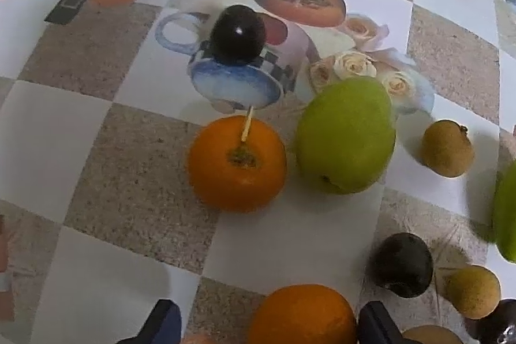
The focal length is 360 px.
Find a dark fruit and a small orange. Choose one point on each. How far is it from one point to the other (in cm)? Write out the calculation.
Dark fruit: pixel (402, 260), depth: about 12.9 cm
Small orange: pixel (232, 174), depth: about 11.8 cm
Gap in the image plane: about 7.1 cm
Depth gap = 12.9 - 11.8 = 1.1 cm
Straight-line distance = sqrt(gap in the image plane^2 + depth gap^2) = sqrt(7.1^2 + 1.1^2) = 7.2 cm
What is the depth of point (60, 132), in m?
0.143
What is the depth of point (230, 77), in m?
0.156
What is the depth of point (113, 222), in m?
0.139
